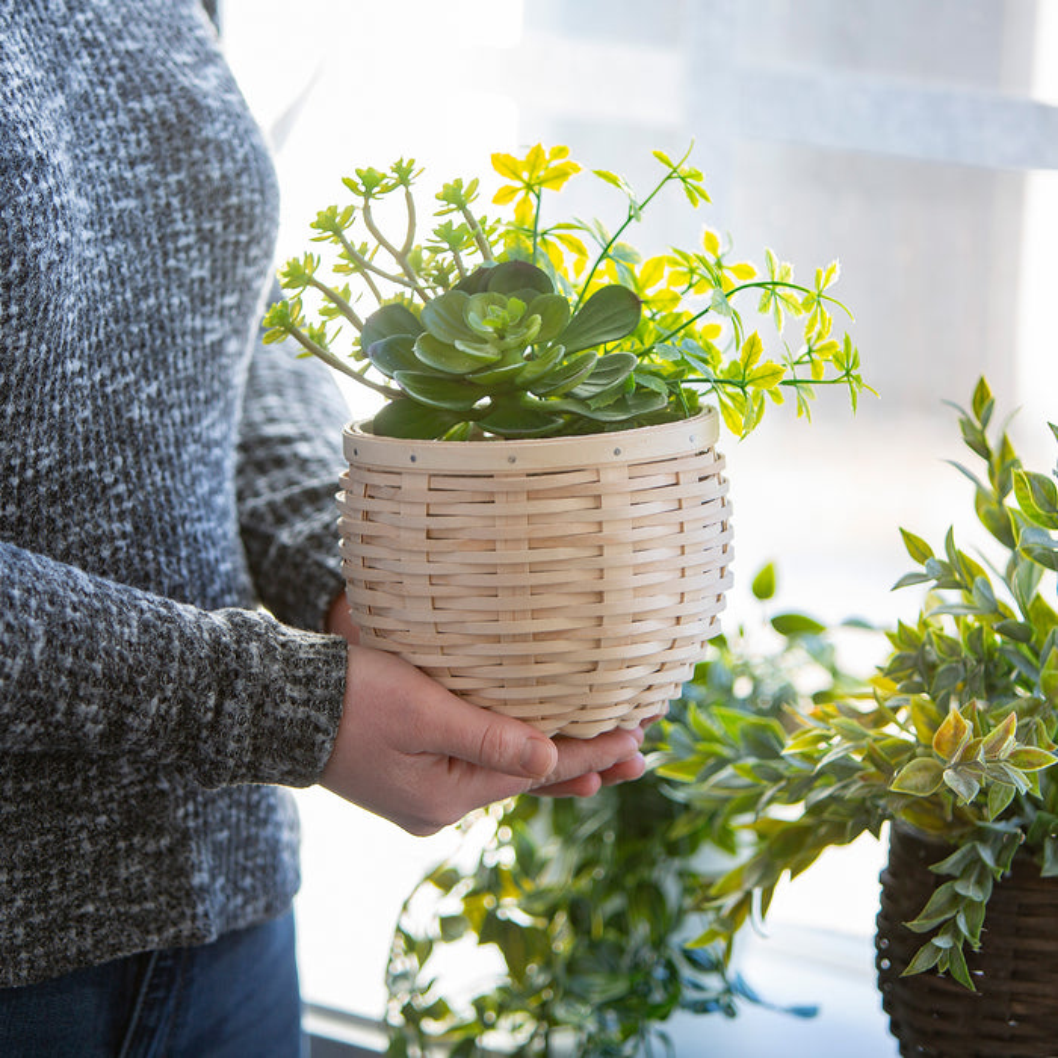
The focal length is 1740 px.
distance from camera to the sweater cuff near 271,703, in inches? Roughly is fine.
36 in.
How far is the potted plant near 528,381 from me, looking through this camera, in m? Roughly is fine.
0.86 m.
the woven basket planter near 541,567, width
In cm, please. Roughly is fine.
20 cm.
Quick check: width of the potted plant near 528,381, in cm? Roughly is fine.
30 cm.
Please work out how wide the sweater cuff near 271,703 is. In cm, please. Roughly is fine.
8 cm.
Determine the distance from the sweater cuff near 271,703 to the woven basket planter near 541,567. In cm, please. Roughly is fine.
17 cm.
